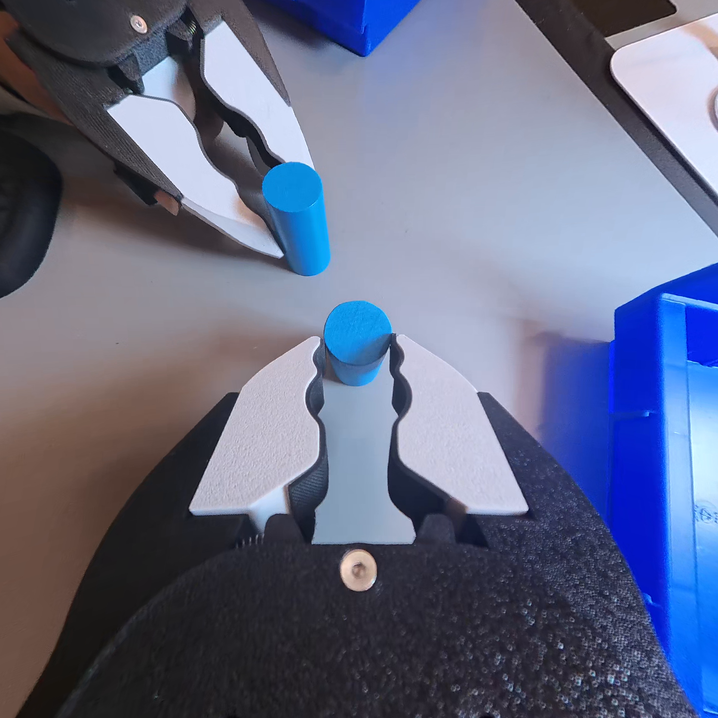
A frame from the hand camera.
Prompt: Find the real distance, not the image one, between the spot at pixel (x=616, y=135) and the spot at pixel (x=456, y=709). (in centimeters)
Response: 35.6cm.

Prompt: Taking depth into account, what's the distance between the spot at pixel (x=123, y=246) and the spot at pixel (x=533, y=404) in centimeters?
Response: 28.5cm.

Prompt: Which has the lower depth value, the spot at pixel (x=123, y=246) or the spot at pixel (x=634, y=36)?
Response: The spot at pixel (x=123, y=246).

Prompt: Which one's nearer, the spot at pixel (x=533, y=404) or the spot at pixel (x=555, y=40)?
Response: The spot at pixel (x=533, y=404).

